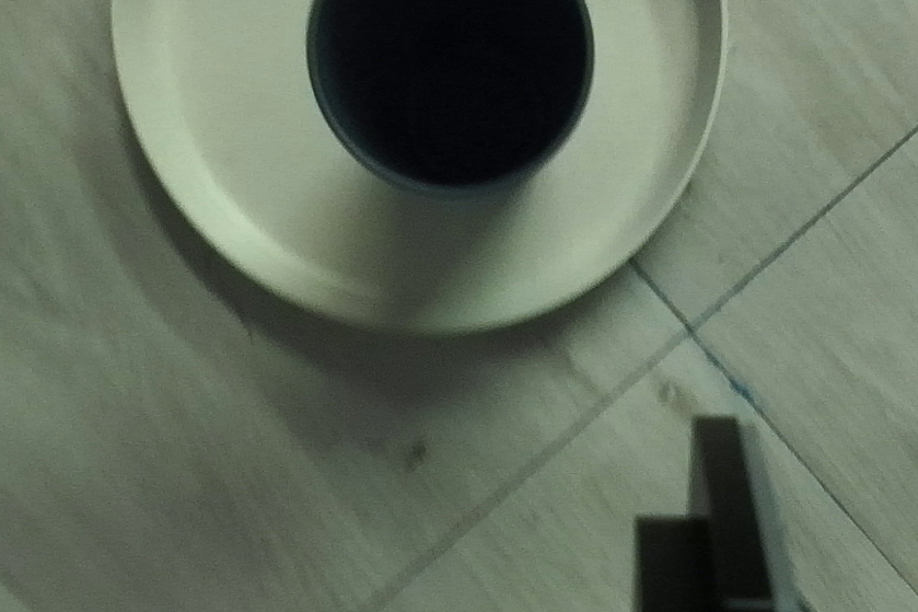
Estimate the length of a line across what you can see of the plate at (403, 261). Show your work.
Real span ≈ 24.7 cm
Opposite edges: (127, 107), (713, 107)
Apparent span = 713 − 127 = 586 px
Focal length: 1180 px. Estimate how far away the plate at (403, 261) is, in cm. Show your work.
Distance from the camera = focal length × real span ÷ apparent span = 1180 × 24.7 ÷ 586 = 49.7 cm
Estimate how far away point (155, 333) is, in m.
0.52
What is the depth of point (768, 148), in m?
0.53
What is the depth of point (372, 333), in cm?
53.0
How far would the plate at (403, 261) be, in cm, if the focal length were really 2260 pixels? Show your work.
Distance from the camera = focal length × real span ÷ apparent span = 2260 × 24.7 ÷ 586 = 95.3 cm
